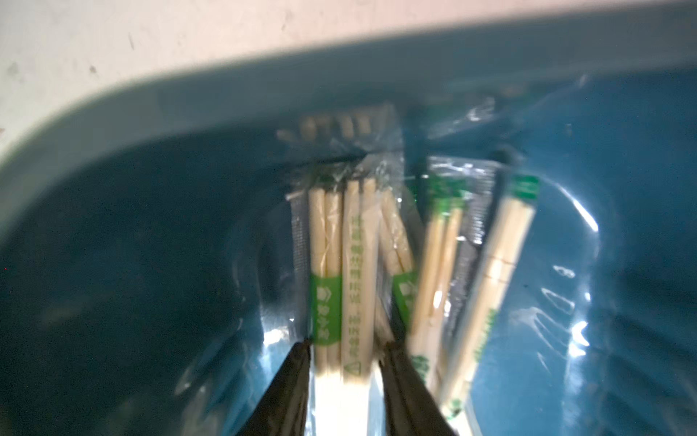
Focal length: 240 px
<question>Checking: how far is point (x=603, y=203) from my camera right now (metres)? Return JSON.</question>
<answer>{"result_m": 0.082}</answer>
<question>Please report the distance between the lens and point (x=393, y=301). Answer in metres. Return JSON.</question>
<answer>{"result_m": 0.090}</answer>
<question>Depth to point (x=326, y=388), please. Answer in metres. Return JSON.</question>
<answer>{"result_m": 0.094}</answer>
<question>is point (x=274, y=279) further away than 0.15 m from cam
Return JSON.</question>
<answer>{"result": false}</answer>
<question>If I drew a straight line from point (x=326, y=388) to point (x=554, y=209), how long would it be (metres)? Return JSON.</question>
<answer>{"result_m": 0.103}</answer>
